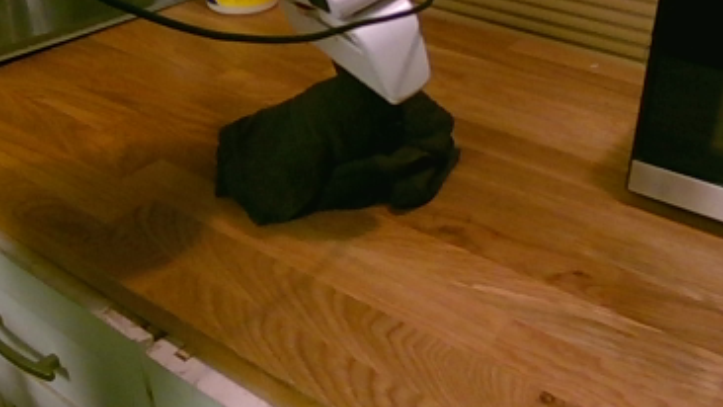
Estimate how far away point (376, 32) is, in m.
0.558
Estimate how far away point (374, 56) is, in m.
0.562
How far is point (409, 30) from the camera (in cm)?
56.8
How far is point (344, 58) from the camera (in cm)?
63.4
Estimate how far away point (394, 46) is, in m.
0.566
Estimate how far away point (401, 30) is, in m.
0.566
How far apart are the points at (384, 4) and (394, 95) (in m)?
0.068
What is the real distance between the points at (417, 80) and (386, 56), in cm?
3.5
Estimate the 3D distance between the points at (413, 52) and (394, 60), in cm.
1.7
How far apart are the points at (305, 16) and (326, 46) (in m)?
0.034
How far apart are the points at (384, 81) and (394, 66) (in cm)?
1.4
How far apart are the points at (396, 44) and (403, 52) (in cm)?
0.9
